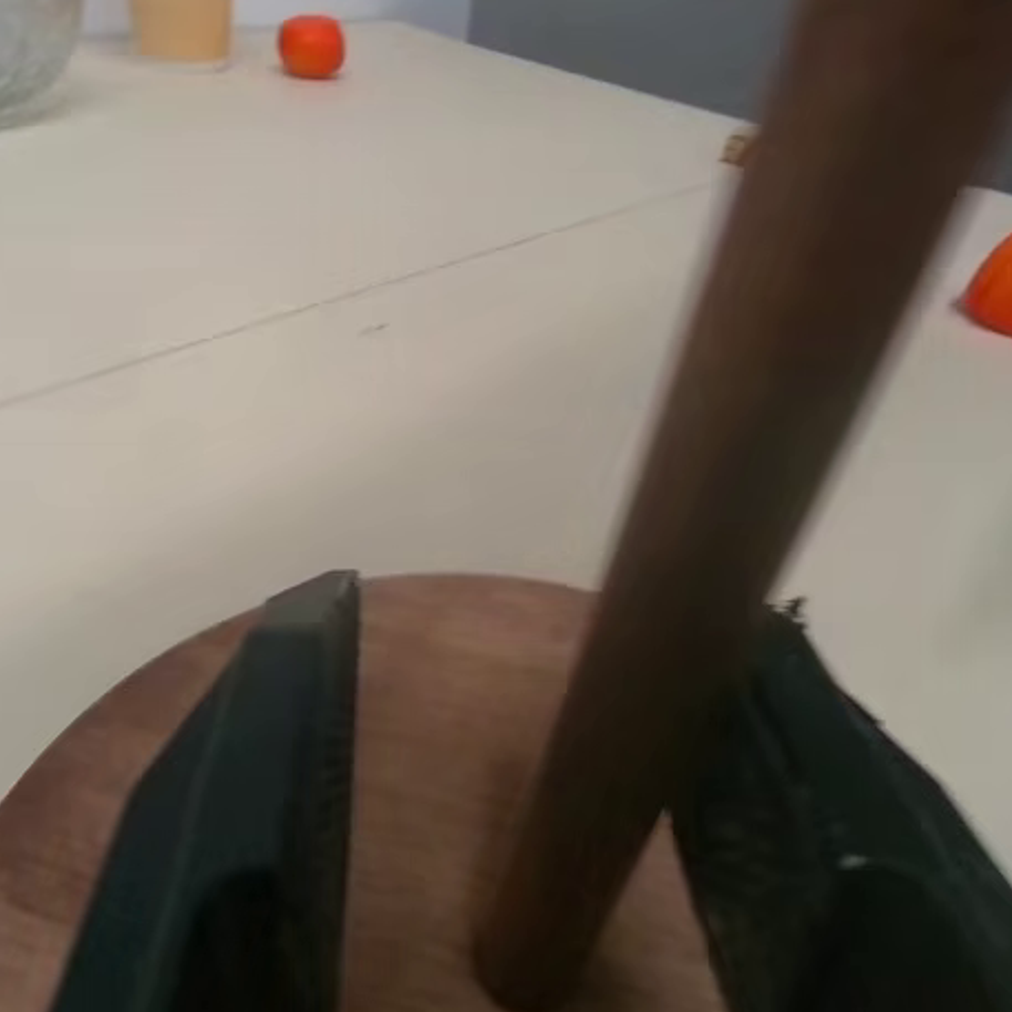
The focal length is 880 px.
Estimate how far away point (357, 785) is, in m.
0.113
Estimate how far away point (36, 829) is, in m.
0.107
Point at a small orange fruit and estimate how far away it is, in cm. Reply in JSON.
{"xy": [308, 38], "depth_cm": 54.1}
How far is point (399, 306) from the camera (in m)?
0.307
